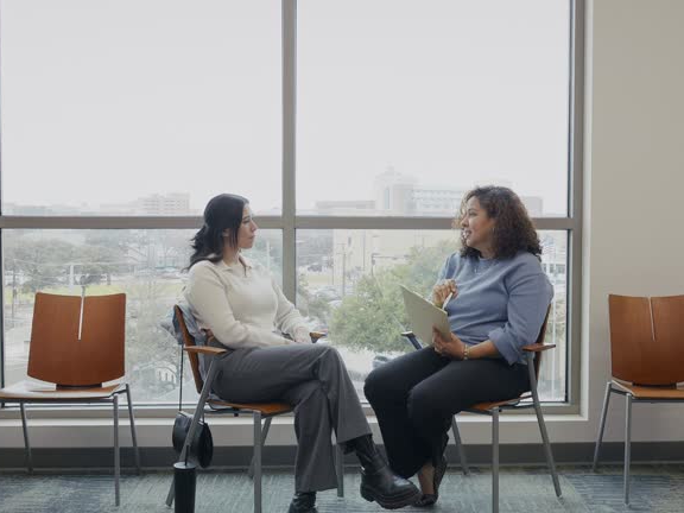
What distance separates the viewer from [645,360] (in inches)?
129

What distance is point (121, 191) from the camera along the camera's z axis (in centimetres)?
362

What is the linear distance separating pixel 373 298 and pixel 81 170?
160 cm

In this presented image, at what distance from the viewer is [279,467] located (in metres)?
3.49

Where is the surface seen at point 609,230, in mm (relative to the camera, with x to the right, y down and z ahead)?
(1308, -125, 3529)

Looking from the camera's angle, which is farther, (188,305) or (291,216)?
(291,216)

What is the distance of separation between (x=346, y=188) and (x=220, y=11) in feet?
3.57

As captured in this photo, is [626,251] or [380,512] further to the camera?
[626,251]

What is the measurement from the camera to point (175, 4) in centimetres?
363

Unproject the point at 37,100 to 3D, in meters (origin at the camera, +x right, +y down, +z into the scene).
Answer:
(-1.52, -0.78, 3.62)

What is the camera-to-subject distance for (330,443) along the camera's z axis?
2.75m

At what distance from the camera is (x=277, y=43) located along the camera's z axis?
11.9ft

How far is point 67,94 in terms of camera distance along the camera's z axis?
3.63m

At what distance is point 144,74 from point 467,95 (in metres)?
1.63

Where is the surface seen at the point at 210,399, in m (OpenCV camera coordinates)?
(-0.52, 0.57, 2.87)

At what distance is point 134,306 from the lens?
143 inches

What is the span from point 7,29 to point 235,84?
1.15m

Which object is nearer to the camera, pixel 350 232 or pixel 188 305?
pixel 188 305

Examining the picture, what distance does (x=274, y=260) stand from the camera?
363 centimetres

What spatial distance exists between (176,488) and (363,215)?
1591 mm

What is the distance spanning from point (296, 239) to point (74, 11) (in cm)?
159
